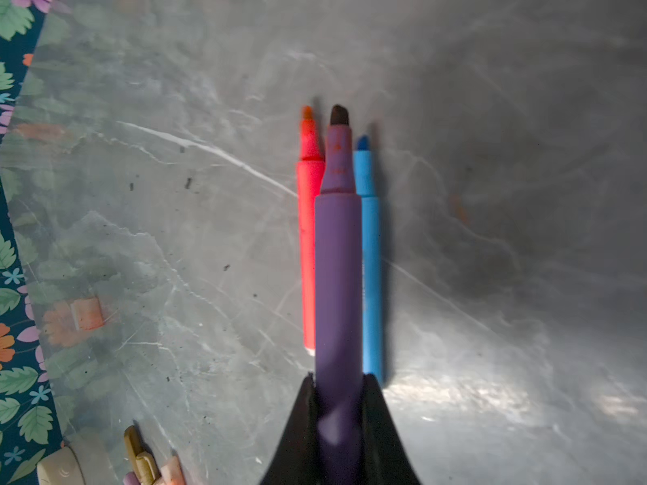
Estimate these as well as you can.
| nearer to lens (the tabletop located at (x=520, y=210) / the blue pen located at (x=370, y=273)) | tabletop |
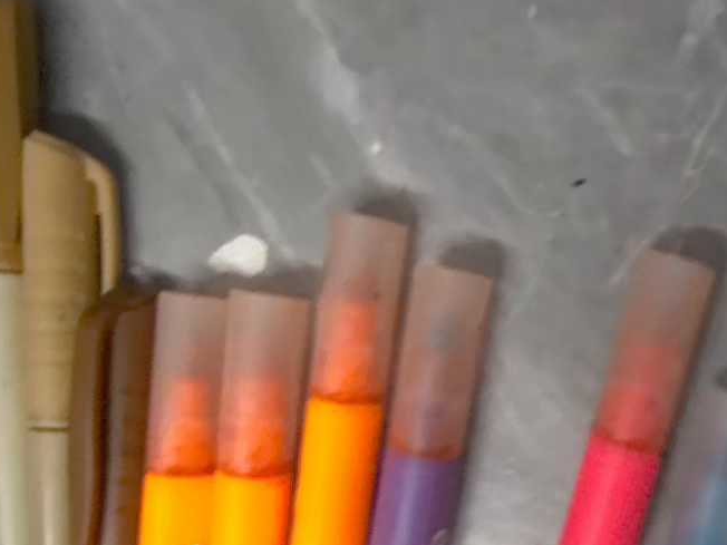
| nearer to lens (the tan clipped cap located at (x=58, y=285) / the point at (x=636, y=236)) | point at (x=636, y=236) |
